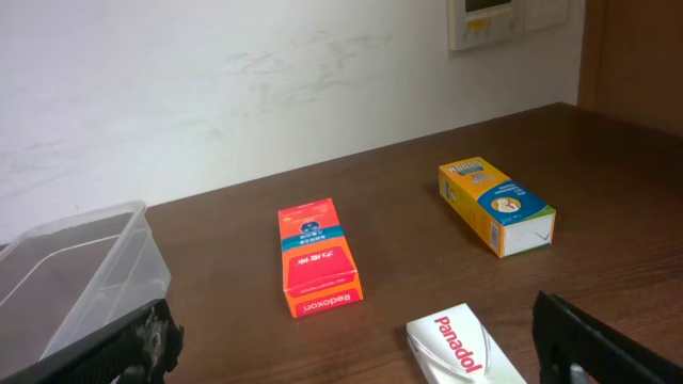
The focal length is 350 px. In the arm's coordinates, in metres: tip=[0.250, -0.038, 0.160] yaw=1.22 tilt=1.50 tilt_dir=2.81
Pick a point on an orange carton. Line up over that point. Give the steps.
Orange carton: at (317, 261)
Spot straight below the gripper: below the picture
Offset right in the picture: about -0.048 m
Offset up in the picture: about 0.192 m
Picture right, in the arm's axes = (cos(yaw), sin(yaw)) = (cos(1.22), sin(1.22)) = (0.344, 0.939)
Picture up, in the arm's axes = (-sin(yaw), cos(yaw)) = (-0.939, 0.344)
Move = offset right * picture right + offset up * picture up = -0.048 * (0.344, 0.939) + 0.192 * (-0.939, 0.344) = (-0.197, 0.021) m
Target = tip + move = (0.250, -0.038) + (-0.197, 0.021) = (0.053, -0.017) m
Length of the move = sqrt((-0.197)^2 + 0.021^2) = 0.198 m
Already lined up (within 0.02 m)? 0.198 >= 0.02, so no
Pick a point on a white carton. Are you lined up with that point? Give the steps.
White carton: at (463, 347)
Spot straight below the gripper: below the picture
Offset right in the picture: about 0.060 m
Offset up in the picture: about 0.094 m
Picture right, in the arm's axes = (cos(yaw), sin(yaw)) = (cos(1.22), sin(1.22)) = (0.344, 0.939)
Picture up, in the arm's axes = (-sin(yaw), cos(yaw)) = (-0.939, 0.344)
Move = offset right * picture right + offset up * picture up = 0.060 * (0.344, 0.939) + 0.094 * (-0.939, 0.344) = (-0.068, 0.089) m
Target = tip + move = (0.250, -0.038) + (-0.068, 0.089) = (0.182, 0.051) m
Length of the move = sqrt((-0.068)^2 + 0.089^2) = 0.112 m
Lined up (within 0.02 m)? 0.112 >= 0.02, so no
